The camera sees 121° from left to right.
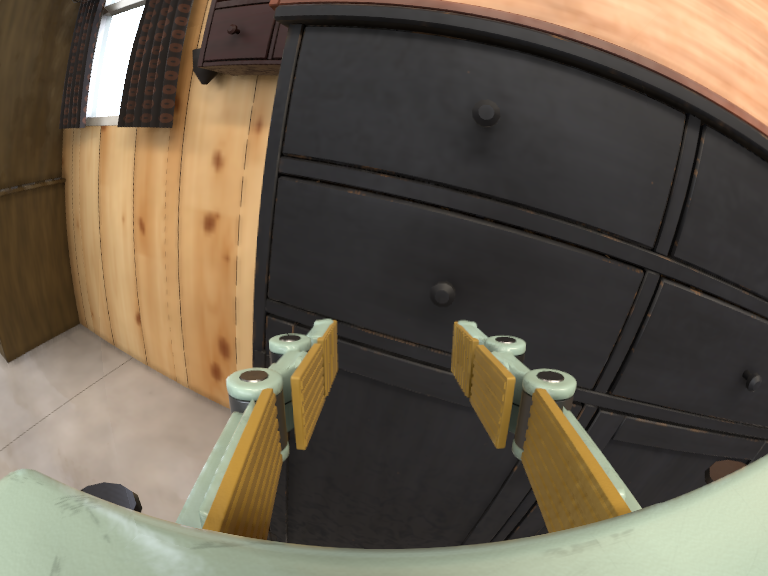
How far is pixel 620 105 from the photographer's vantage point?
27.2cm

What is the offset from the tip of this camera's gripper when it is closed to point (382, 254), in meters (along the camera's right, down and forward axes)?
(-0.009, -0.075, 0.192)

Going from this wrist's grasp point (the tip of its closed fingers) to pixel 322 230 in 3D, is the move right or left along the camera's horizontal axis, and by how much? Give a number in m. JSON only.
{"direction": "left", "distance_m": 0.075}

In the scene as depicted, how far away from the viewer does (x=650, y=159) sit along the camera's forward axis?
280 mm

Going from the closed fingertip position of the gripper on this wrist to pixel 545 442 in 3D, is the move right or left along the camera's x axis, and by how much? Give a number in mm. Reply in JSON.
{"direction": "right", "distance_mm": 44}

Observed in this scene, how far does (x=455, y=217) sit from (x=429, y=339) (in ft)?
0.461

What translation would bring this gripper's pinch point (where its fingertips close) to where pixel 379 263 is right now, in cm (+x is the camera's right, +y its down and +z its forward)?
(-1.2, -6.6, 19.6)

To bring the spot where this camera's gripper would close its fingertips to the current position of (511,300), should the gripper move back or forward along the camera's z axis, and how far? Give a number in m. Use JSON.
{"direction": "forward", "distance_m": 0.171}

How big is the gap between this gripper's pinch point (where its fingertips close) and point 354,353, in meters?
0.250

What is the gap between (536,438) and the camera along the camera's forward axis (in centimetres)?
10.7

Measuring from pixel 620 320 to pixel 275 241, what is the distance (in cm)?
40.7

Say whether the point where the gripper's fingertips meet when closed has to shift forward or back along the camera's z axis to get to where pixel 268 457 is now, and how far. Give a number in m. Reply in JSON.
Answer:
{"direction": "back", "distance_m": 0.100}

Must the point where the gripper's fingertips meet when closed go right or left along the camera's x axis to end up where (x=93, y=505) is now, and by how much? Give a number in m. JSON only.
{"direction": "left", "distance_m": 0.038}

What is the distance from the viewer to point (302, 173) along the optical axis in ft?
1.255

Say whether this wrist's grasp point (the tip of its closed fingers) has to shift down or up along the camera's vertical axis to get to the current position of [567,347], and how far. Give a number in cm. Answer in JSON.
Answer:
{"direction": "down", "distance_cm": 2.7}

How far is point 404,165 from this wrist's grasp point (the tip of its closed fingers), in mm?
224

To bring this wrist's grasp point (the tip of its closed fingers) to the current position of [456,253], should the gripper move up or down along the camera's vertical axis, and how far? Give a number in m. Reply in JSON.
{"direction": "up", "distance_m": 0.075}

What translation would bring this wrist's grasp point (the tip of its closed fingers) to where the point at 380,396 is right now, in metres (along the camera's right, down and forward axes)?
(-0.012, 0.103, 0.264)

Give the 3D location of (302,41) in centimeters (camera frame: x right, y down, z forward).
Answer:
(-9.0, -27.2, 33.0)

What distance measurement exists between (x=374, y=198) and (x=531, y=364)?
0.833 ft
